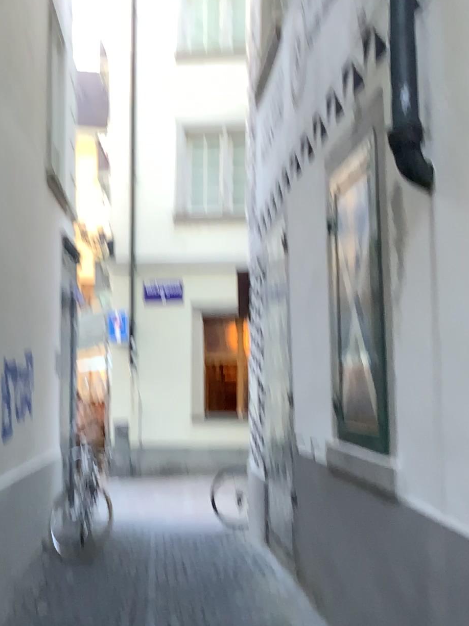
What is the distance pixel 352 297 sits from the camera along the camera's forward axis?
4.25m

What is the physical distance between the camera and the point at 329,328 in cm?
476

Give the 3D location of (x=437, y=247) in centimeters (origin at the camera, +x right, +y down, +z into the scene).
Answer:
(74, -24, 306)

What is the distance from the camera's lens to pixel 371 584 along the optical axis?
12.6ft

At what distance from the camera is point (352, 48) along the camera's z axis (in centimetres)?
412

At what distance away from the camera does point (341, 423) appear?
4516mm

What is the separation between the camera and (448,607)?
2.86 m

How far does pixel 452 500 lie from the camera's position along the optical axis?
114 inches

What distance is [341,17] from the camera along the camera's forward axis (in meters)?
4.40

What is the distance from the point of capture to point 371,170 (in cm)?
386
